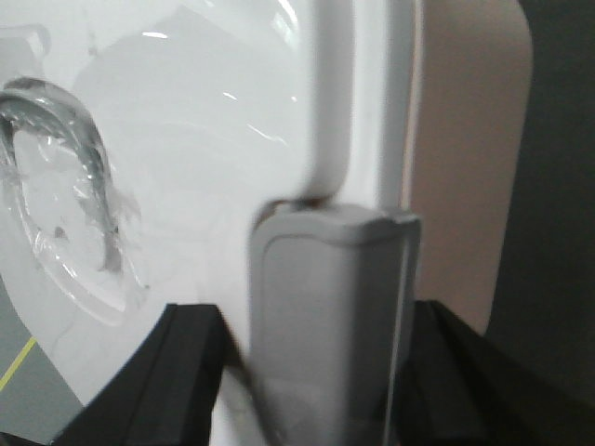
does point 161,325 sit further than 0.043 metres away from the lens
Yes

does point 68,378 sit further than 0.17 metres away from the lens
Yes

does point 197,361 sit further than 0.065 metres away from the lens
Yes

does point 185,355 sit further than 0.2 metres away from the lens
No

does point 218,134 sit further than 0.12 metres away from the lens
No

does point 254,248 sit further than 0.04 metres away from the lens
Yes

